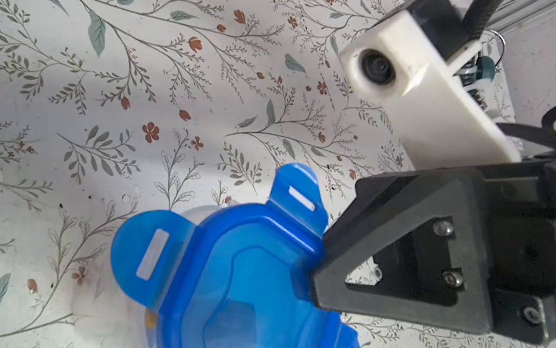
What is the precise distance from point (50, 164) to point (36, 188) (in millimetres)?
19

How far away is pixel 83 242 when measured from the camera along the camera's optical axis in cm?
24.8

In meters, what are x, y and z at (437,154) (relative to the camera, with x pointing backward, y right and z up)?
(-0.212, 0.075, 0.009)

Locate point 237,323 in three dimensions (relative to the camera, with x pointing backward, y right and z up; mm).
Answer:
(-153, -17, -56)

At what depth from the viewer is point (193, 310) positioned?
142 millimetres

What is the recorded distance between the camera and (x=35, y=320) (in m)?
0.218

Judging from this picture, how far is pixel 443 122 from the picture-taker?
198 millimetres

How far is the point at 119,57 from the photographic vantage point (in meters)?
0.299

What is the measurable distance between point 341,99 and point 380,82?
275 millimetres

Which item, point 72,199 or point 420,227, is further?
point 72,199

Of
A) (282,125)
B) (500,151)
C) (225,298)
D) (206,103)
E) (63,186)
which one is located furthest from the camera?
(282,125)

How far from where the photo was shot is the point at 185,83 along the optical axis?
1.101ft

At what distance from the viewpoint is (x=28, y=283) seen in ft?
0.722

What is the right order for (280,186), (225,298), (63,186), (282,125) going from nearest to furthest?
(225,298)
(280,186)
(63,186)
(282,125)

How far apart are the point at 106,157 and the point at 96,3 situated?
12.7 cm

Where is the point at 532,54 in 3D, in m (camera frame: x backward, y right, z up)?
(-0.836, 0.453, 0.207)

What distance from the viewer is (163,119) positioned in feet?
1.027

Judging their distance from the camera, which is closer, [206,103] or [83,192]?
[83,192]

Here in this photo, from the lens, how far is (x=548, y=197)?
0.592 ft

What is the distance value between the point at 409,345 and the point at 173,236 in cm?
37.2

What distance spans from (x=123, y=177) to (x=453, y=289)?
0.217m

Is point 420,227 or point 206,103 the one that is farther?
point 206,103

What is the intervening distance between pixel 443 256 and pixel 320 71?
1.014 feet
